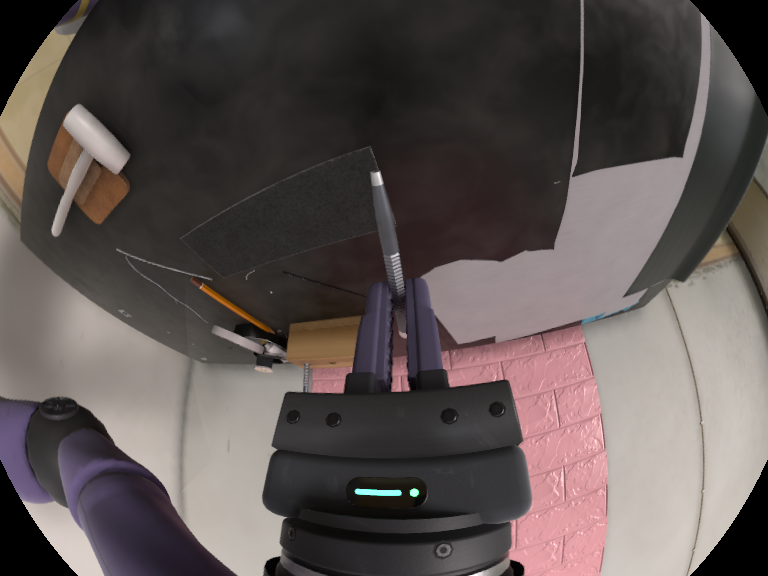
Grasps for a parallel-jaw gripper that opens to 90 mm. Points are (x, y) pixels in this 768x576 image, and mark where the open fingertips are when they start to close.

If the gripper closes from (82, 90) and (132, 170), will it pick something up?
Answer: Yes

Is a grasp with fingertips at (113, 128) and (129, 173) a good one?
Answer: No

